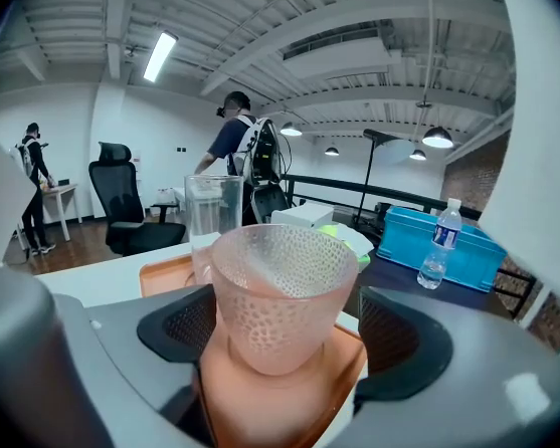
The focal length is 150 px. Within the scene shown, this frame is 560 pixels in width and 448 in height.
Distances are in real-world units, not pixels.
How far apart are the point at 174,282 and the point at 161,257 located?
0.693 ft

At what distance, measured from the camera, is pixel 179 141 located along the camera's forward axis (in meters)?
2.727

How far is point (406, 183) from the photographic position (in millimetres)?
3808

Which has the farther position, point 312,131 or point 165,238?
point 312,131

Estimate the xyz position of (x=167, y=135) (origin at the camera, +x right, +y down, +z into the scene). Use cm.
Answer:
(-241.3, -184.7, 249.5)

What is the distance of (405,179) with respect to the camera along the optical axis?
149.47 inches

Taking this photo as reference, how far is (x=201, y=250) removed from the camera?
138mm

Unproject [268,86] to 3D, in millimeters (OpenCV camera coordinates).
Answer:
(-278, -3143, 2719)

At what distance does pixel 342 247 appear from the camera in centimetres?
9.1

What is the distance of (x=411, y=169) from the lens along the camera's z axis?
3634 millimetres

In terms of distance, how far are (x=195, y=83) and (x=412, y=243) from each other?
14.453 ft

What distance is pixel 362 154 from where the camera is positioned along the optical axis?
14.125ft

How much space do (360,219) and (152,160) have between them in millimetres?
3742

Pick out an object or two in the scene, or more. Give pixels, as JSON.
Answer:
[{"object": "clear glass", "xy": [212, 211]}, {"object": "dimpled pink cup", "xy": [281, 296]}, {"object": "orange box", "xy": [262, 413]}, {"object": "water bottle", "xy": [437, 242]}, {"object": "blue bin", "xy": [454, 252]}]

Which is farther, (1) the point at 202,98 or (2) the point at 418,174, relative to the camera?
(2) the point at 418,174

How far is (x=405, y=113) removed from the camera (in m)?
2.545

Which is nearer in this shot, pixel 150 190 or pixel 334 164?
pixel 150 190

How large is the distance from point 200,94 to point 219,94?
537mm
